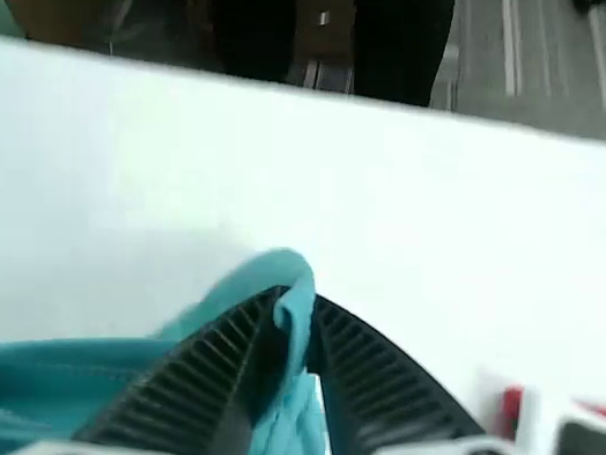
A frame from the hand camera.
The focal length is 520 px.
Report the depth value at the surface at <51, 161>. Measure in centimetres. Approx. 25.3 centimetres
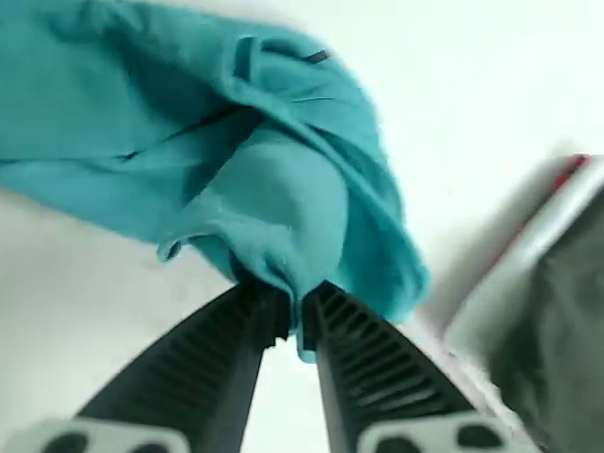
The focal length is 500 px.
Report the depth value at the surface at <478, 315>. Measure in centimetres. Approx. 25.6 centimetres
